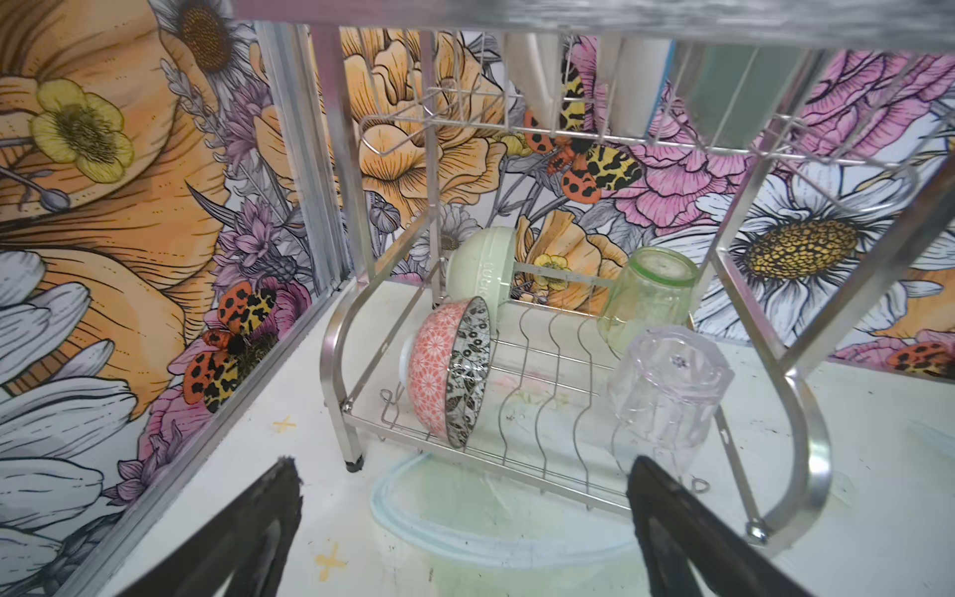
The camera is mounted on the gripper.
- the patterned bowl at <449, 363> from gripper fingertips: 14 cm
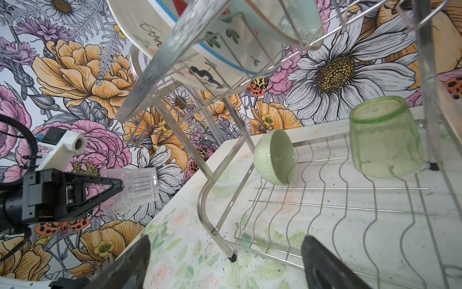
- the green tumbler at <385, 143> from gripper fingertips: 26 cm
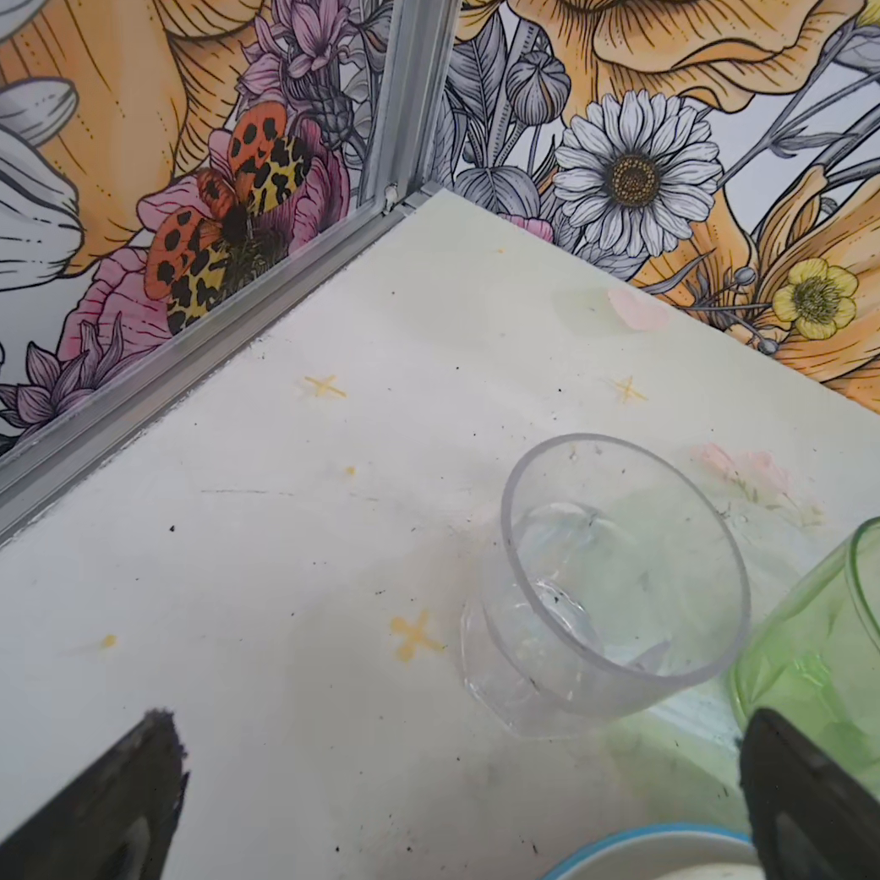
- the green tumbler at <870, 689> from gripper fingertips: 17 cm
